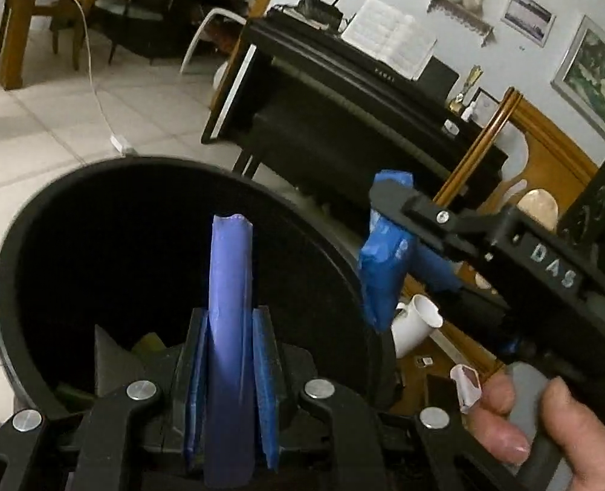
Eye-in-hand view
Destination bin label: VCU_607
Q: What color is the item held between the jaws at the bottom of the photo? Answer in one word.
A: Purple
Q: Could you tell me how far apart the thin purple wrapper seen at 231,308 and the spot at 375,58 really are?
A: 5.8 ft
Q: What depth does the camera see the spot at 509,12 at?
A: 4.9 ft
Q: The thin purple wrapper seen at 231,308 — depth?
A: 0.4 ft
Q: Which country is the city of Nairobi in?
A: Kenya
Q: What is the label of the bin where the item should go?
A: The destination bin label is VCU_607.
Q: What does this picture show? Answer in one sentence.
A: It shows a gripper holding a thin item over a black bin in a room with a piano.
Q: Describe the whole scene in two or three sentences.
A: A black gripper holds a thin purple item over a large round black bin. On the right, a hand is on a second black device marked DAS, with a crumpled blue item at its tip and a white mug nearby. A dark piano with an open book on it stands in the background on a tiled floor.
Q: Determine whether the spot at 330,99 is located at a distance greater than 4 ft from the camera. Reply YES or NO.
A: YES
